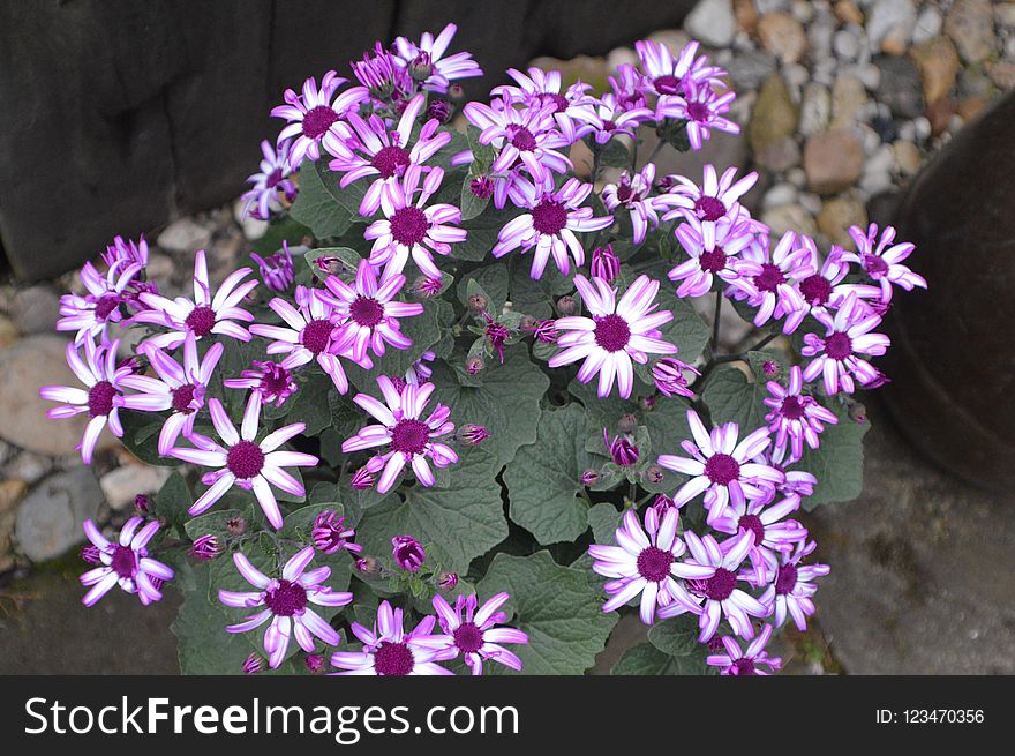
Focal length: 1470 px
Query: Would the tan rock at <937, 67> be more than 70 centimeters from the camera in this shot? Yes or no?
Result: yes
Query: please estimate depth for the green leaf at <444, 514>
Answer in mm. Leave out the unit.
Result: 589
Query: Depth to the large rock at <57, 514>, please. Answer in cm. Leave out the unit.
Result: 83.2
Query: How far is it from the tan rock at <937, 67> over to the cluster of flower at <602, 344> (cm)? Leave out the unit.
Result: 54.4
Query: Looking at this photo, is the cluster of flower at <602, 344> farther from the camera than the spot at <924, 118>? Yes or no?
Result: no
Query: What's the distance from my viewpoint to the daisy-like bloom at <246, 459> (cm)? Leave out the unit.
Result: 53.0
